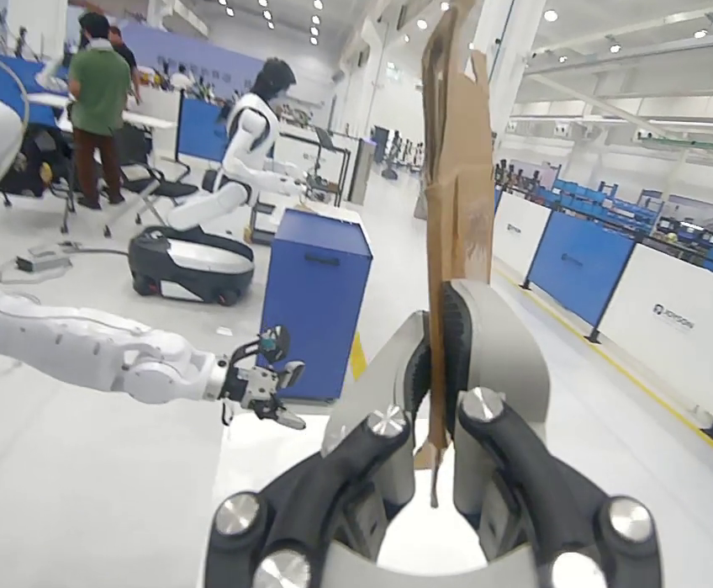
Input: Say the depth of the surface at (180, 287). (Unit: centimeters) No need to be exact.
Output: 283
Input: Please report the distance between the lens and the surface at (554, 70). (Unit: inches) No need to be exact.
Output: 236
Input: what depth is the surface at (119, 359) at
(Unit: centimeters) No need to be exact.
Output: 64
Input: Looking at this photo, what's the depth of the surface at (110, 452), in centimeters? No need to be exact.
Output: 157
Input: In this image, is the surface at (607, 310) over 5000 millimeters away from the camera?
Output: No.
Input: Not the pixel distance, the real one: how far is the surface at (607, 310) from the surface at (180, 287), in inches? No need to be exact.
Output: 152
